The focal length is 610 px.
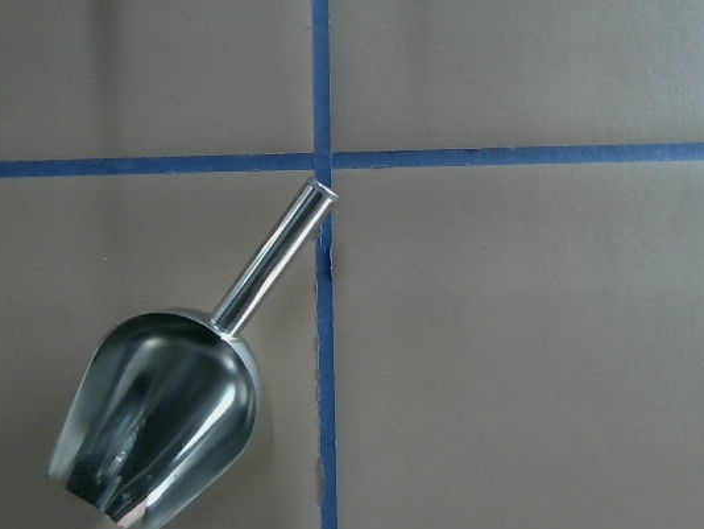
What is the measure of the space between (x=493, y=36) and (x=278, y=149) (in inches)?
5.71

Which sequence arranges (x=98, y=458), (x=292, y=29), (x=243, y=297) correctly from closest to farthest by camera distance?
(x=243, y=297)
(x=98, y=458)
(x=292, y=29)

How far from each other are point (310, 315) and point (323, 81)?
142 millimetres

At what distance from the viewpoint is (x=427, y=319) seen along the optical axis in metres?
0.37

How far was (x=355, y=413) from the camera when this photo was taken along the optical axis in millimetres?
367

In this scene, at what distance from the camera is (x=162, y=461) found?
34.2 centimetres

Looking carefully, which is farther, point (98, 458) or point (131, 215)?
point (131, 215)

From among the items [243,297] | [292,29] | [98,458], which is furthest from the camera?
[292,29]

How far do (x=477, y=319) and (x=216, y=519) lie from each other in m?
0.20

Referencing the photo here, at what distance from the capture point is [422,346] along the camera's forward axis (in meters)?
0.37

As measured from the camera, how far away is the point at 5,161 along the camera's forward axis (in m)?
0.37

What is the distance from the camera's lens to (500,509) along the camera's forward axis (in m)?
0.36

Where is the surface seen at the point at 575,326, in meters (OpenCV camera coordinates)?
(0.134, 0.037, 0.364)

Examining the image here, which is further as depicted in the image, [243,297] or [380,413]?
[380,413]

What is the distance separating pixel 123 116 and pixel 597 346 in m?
0.32

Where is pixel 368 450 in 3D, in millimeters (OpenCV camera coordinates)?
(10, 112, 367)

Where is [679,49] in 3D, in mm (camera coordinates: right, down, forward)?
(194, -127, 362)

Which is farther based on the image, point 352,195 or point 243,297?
point 352,195

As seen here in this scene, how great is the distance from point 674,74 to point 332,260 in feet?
0.76

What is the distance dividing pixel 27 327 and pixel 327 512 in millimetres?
216

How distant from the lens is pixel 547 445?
364mm

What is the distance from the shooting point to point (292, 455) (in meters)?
0.37

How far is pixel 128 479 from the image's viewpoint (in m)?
0.35
